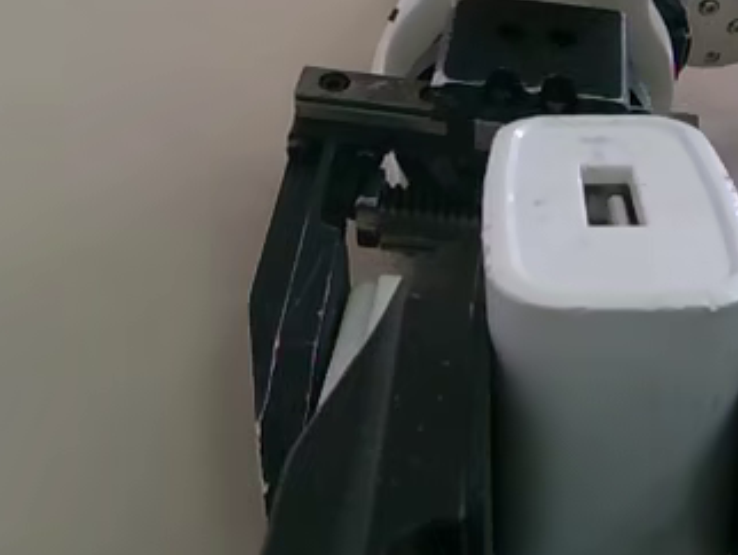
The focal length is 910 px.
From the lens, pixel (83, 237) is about 237 millimetres away.
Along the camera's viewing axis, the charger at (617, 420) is 70 millimetres out.
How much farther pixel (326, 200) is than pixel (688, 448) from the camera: 103 millimetres.
